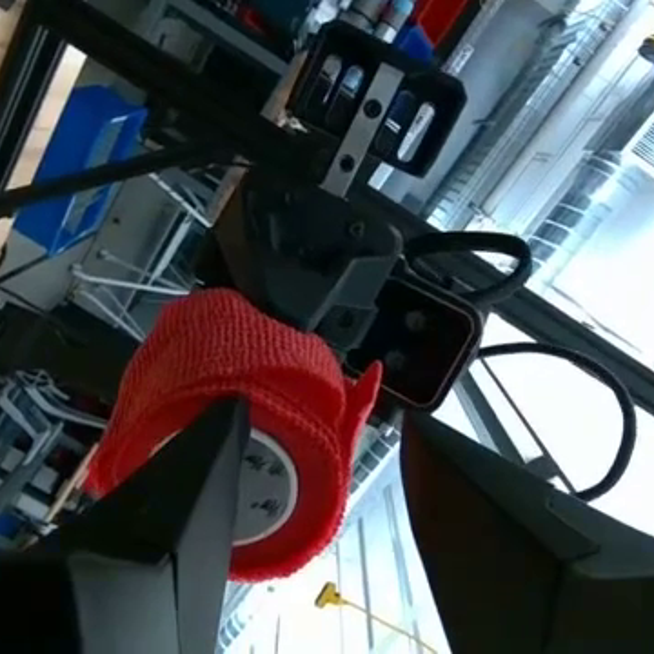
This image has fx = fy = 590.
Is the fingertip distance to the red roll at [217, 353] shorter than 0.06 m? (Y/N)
Y
